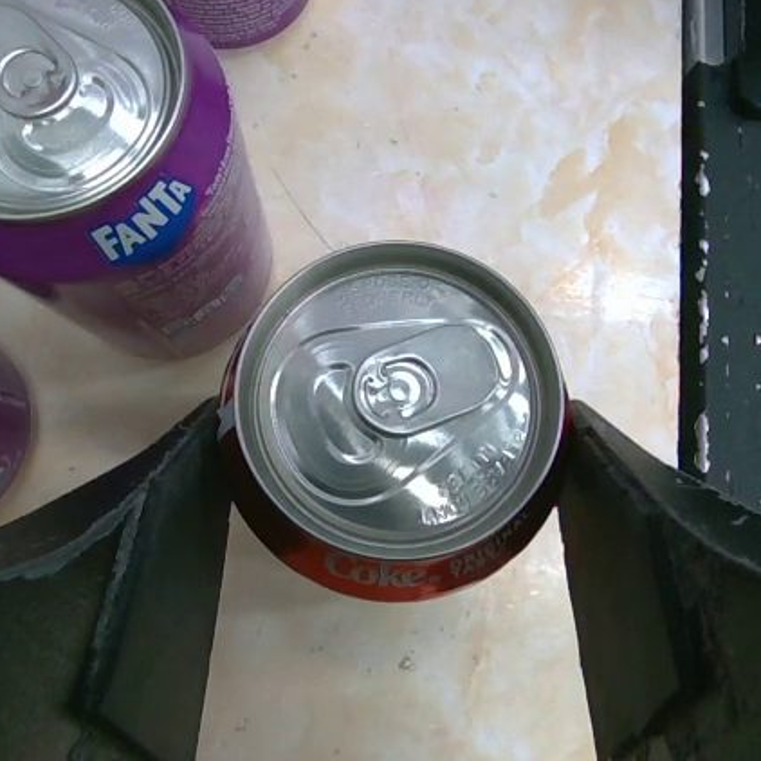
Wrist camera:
Given a 1 inch finger opening, is the red cola can @ (392, 413) too wide?
A: No B: Yes
=> B: Yes
With the wrist camera held in place, toward which side should the purple can @ (55, 125) be moved to centre it horizontally in the image?
A: left B: right
=> B: right
Which direction, right or left, would a robot push the red cola can @ (392, 413) to get it to the purple can @ (55, 125)?
A: right B: left
=> B: left
In the wrist camera image, which vertical direction is the red cola can @ (392, 413) from the purple can @ (55, 125)? Pick down or up.
A: up B: down
=> B: down
